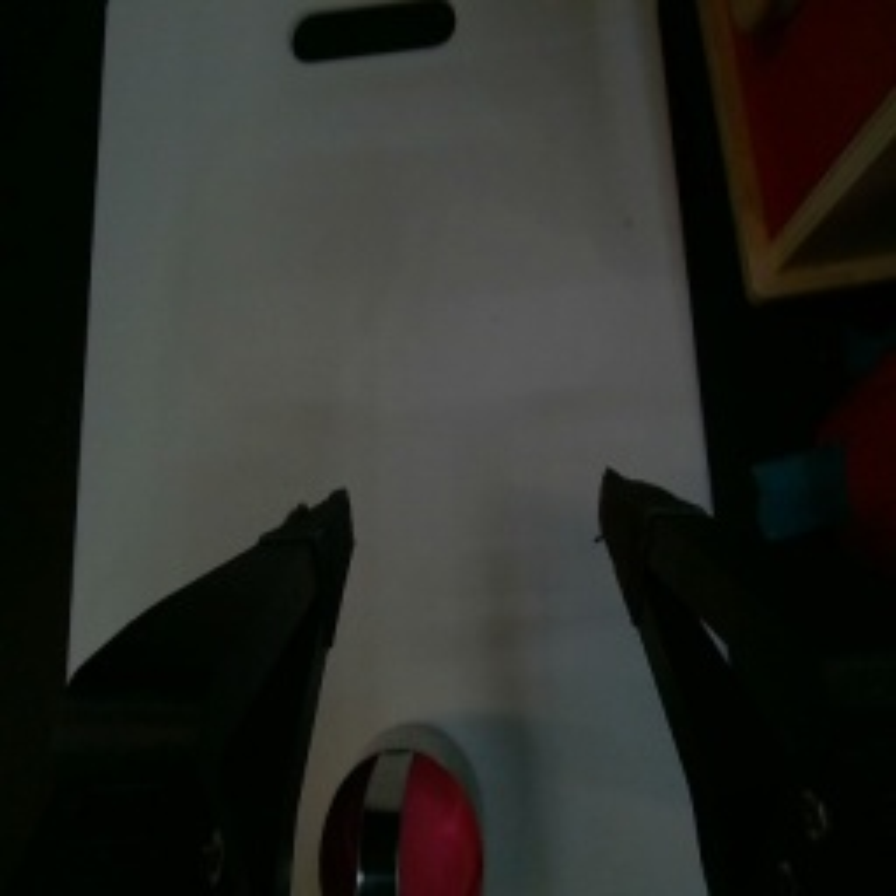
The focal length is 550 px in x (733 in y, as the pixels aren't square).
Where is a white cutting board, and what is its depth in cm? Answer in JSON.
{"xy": [442, 288], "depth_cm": 22.8}
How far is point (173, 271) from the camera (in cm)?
23.8
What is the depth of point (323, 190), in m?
0.24
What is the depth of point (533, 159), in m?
0.23
